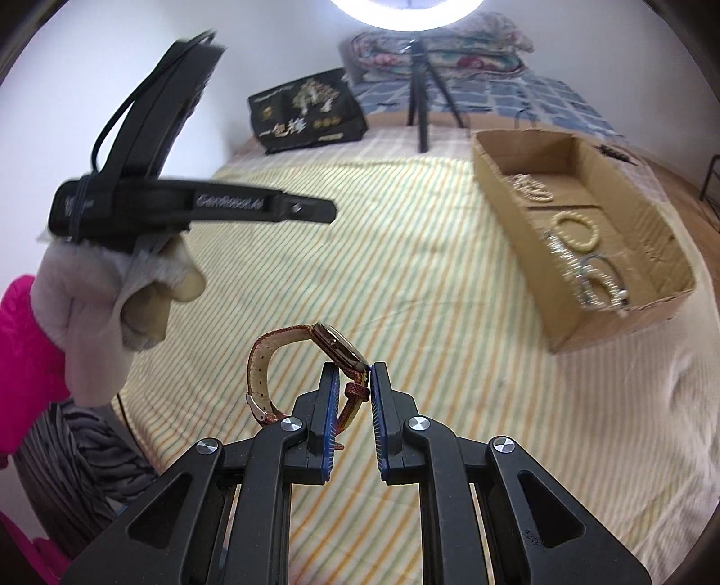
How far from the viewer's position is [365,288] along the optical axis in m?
0.245

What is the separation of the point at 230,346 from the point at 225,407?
6.1 cm

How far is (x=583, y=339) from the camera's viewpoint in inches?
5.65

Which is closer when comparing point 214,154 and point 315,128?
point 315,128

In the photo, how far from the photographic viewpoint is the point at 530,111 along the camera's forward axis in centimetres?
48.8

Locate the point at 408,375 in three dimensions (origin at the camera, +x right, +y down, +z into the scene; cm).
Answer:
(3.9, 5.4, 19.0)

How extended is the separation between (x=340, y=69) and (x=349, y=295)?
16.85 inches

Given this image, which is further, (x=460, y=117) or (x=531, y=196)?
(x=460, y=117)

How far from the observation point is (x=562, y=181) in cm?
26.1

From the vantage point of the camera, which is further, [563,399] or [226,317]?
[226,317]

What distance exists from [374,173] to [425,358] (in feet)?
0.921

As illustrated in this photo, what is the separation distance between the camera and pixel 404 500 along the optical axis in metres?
0.140

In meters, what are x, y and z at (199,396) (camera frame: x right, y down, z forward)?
(-0.147, 0.091, 0.221)

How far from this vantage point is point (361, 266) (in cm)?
26.1

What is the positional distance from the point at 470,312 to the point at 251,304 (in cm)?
20.7

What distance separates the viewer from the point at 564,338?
14.9cm

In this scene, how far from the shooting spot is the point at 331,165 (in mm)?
405

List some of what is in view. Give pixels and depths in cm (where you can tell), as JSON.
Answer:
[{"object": "bracelet", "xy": [577, 231]}, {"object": "chains", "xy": [594, 284]}, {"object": "box", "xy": [630, 212]}, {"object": "wristwatch", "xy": [335, 349], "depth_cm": 11.5}]
